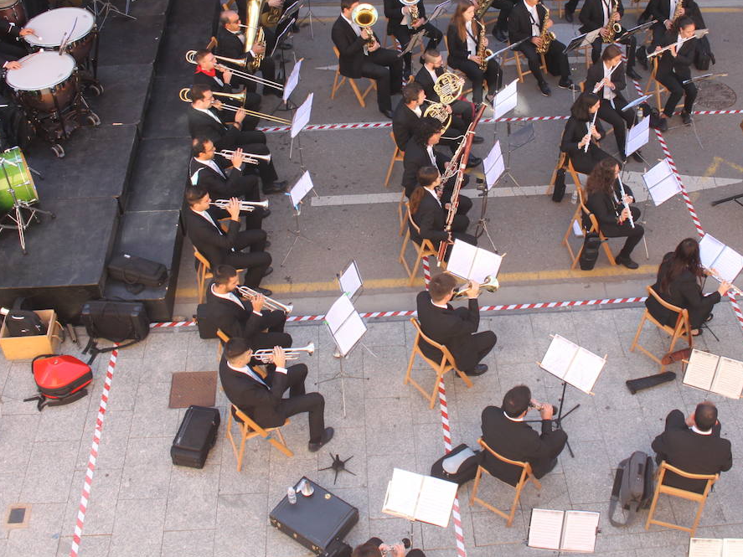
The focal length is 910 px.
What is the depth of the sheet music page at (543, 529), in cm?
669.5
